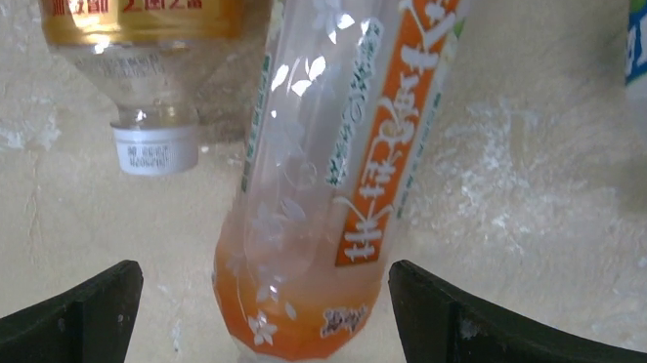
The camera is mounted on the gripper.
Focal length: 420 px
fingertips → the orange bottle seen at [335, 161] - 1.9 inches.
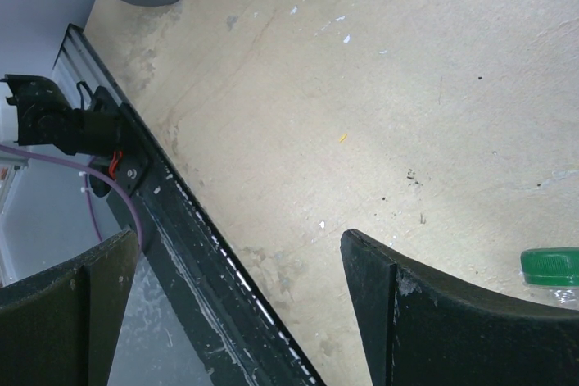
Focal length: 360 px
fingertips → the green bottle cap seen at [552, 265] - 6.6 inches.
